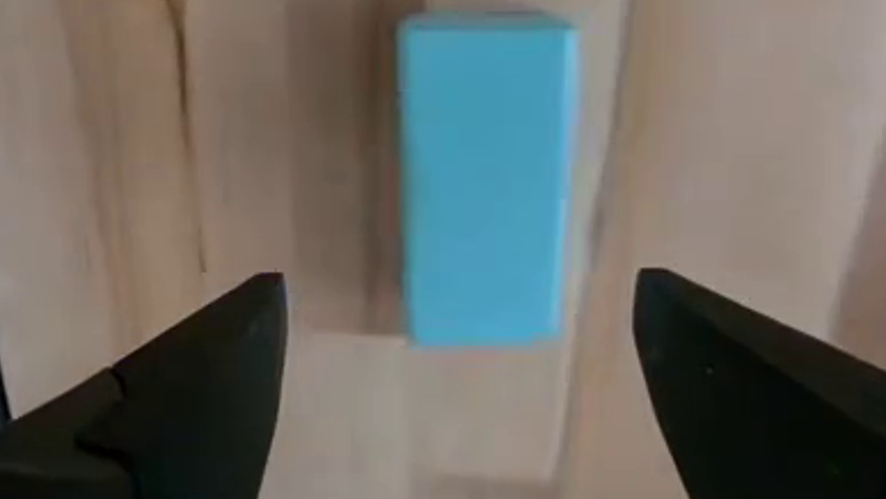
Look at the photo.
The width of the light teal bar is 0.03 metres.
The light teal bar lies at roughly 0.13 metres from the camera.
